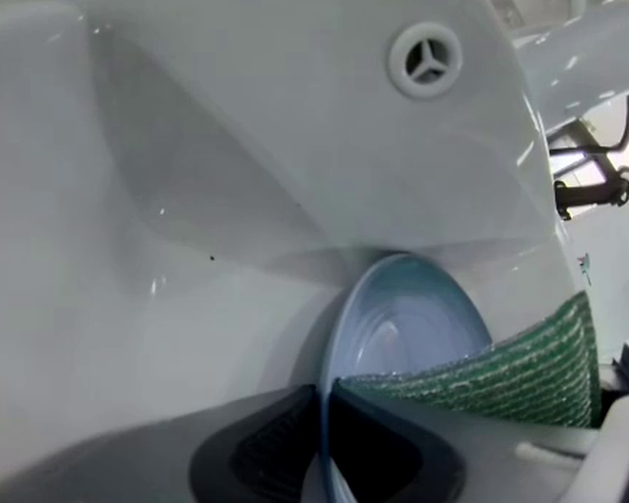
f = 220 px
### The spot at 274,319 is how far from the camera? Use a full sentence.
From the lens, the spot at 274,319 is about 10.1 centimetres away.

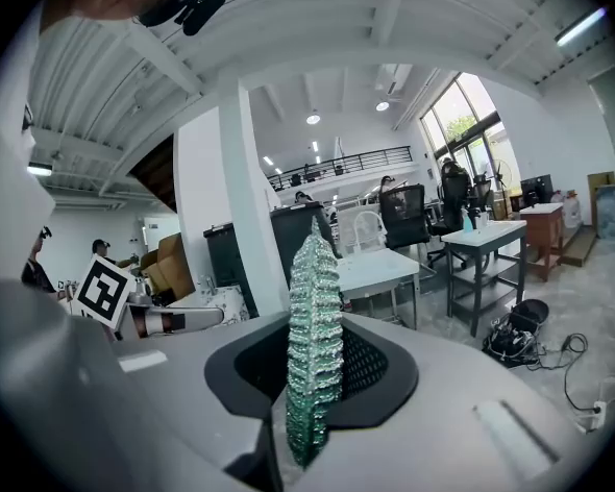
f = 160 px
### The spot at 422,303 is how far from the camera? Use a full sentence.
From the lens, the spot at 422,303 is about 121.9 centimetres away.

